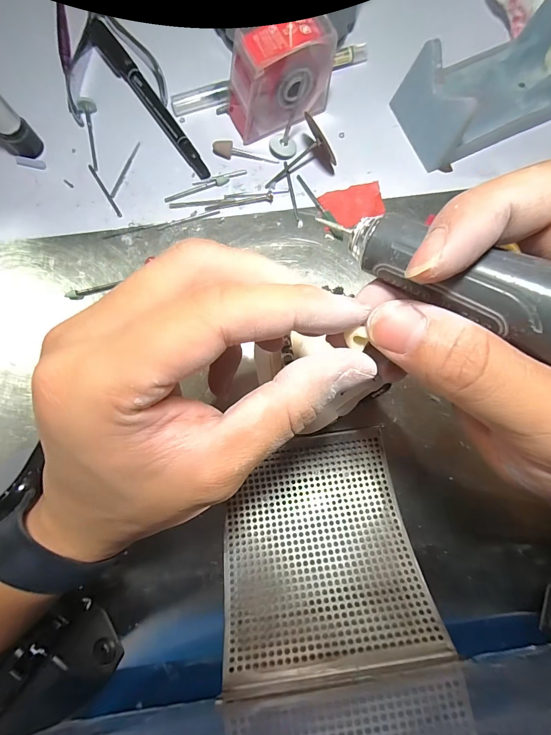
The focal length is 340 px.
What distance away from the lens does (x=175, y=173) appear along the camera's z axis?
238 mm

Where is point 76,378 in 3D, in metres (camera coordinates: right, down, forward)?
(-0.052, 0.003, 0.090)

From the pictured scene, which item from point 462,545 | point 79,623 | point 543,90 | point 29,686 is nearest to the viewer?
point 29,686

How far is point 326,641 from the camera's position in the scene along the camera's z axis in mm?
153

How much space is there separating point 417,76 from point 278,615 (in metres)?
0.32

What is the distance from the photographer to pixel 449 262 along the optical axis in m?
0.09

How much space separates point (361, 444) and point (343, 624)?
89 millimetres

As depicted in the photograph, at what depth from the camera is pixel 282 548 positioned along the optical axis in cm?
18.4

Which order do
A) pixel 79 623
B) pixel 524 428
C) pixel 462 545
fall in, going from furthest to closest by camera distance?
pixel 462 545 > pixel 79 623 > pixel 524 428

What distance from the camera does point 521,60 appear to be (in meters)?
0.24

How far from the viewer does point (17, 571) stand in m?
0.13

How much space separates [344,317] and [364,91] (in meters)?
0.24

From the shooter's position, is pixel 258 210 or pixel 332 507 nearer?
pixel 332 507

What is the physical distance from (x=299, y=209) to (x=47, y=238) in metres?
0.17

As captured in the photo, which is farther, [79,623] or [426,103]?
[426,103]

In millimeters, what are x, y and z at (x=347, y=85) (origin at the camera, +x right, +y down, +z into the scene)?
(52, -204, 249)

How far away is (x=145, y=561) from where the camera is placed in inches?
8.95

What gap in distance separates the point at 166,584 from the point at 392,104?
1.217ft

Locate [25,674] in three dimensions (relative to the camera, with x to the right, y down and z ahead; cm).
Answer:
(-11.5, 14.0, 15.8)

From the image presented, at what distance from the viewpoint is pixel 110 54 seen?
0.795 feet

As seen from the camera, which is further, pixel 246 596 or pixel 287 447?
pixel 287 447

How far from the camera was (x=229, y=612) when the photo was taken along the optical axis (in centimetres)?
16.6

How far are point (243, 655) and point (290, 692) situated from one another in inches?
0.95
